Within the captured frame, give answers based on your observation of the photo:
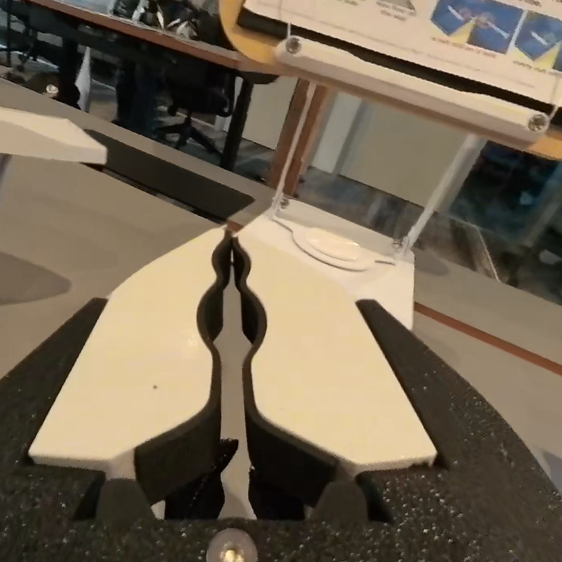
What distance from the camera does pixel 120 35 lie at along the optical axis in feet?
5.672

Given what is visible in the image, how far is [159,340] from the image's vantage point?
82 millimetres

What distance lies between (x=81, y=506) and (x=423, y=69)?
37.3cm

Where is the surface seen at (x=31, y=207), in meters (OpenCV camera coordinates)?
(-0.204, -0.059, 0.315)

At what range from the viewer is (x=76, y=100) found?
2.283m

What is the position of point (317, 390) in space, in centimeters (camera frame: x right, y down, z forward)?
(0.5, 1.9, 7.6)

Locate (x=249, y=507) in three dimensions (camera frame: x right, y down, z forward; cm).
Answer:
(-1.5, 9.3, 17.7)

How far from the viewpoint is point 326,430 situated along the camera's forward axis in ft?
0.226

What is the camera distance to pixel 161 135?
2.884m

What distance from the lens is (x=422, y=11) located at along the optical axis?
13.17 inches

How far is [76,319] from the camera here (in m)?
0.085

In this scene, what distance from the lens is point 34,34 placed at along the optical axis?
3.700 meters

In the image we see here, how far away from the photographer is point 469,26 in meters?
0.335
